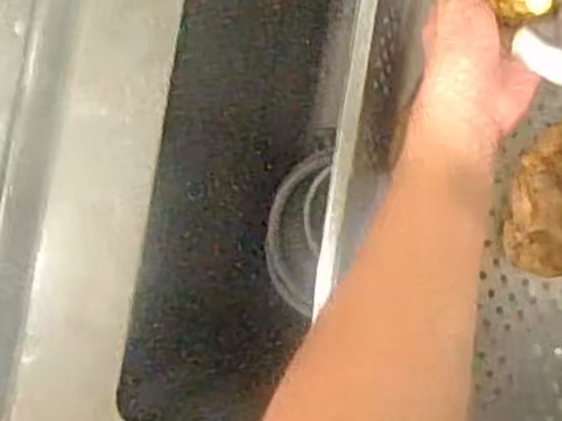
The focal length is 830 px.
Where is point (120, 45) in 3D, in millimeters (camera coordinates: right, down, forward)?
(-115, -121, 621)

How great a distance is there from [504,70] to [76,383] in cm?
37.8

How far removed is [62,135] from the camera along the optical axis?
62.2 centimetres

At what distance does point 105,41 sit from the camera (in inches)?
24.49

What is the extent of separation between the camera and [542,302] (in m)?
0.605

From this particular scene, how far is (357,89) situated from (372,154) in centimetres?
4.7

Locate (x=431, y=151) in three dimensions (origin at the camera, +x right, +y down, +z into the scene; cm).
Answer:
(8.5, -3.3, 46.0)

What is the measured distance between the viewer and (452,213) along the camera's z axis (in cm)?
45.2

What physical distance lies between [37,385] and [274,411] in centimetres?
28.8

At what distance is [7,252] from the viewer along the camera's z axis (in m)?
0.627

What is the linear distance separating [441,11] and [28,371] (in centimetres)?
38.8

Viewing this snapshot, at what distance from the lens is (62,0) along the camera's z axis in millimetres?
634

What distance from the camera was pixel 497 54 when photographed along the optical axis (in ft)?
1.609

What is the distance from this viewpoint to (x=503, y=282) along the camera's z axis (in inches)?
23.95

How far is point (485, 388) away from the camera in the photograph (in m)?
0.613

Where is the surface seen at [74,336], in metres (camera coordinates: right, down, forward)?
(-0.145, 0.090, 0.633)

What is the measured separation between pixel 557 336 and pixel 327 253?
18.9 cm
